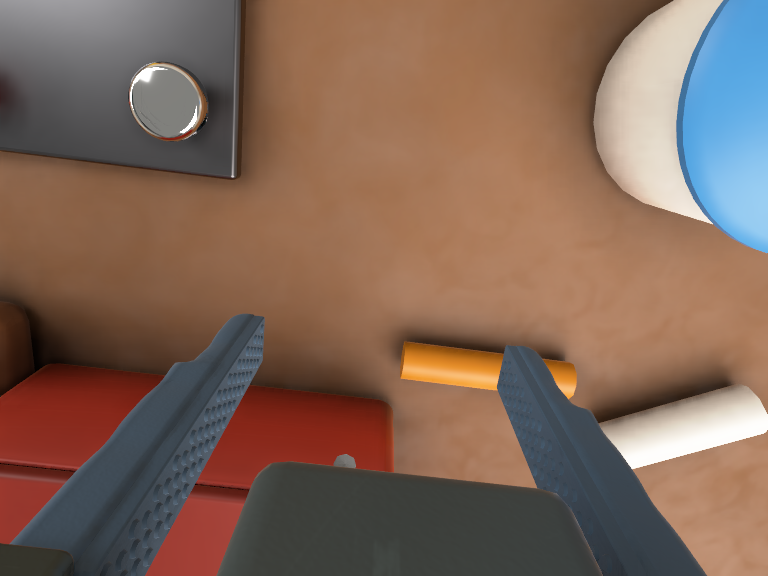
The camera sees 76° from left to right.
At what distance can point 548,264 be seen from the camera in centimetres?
28.1

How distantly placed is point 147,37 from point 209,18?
0.032 meters

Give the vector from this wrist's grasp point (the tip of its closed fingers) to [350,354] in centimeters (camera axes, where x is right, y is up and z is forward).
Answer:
(-2.0, -1.9, 13.3)

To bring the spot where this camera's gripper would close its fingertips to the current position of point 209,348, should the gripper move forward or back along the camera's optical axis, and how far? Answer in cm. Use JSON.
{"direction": "back", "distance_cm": 3.0}

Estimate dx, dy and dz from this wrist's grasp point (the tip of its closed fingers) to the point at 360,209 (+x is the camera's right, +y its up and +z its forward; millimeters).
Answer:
(-13, 66, 105)

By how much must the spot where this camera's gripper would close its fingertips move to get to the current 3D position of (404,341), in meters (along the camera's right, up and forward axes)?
(0.012, -0.010, 0.125)

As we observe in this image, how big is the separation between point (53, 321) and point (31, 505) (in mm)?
117

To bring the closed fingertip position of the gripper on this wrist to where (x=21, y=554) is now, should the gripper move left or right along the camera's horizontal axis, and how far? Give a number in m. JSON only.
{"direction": "left", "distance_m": 0.049}

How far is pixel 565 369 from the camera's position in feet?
0.931

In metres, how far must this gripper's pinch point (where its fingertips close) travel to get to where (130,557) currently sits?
0.099

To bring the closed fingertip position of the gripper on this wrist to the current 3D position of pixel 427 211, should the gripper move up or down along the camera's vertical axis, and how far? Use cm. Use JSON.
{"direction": "up", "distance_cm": 6.5}

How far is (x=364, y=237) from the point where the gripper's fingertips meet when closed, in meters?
0.122

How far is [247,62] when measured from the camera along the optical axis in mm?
249

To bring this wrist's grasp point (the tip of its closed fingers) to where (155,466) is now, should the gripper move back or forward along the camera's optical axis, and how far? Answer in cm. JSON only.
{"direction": "back", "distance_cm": 7.7}

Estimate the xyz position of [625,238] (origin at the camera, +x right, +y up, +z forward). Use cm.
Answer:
(13.6, 2.8, 27.5)

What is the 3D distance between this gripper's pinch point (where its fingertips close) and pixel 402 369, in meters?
0.117

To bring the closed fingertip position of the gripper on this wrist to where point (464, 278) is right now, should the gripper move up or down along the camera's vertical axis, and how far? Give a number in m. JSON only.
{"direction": "up", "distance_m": 0.028}

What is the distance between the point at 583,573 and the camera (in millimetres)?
39

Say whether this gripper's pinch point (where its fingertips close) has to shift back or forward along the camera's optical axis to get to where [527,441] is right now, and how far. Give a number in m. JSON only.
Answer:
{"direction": "back", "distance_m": 0.033}

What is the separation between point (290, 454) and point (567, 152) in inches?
8.40
